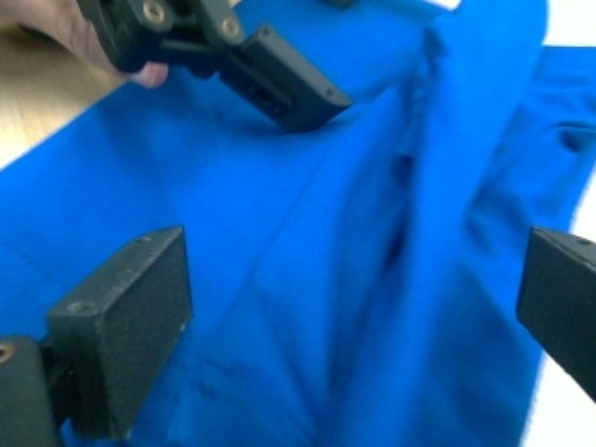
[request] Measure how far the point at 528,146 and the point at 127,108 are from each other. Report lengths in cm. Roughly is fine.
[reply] I get 15 centimeters.
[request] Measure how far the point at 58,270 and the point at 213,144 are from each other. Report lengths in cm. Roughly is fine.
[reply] I get 7 centimeters.
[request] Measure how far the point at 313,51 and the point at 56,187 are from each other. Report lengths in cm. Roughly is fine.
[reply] I get 12 centimeters.
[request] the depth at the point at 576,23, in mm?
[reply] Close to 189 millimeters.
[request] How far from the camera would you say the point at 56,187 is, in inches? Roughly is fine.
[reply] I'd say 5 inches.
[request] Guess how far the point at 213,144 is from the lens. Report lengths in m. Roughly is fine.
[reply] It's about 0.15 meters away.
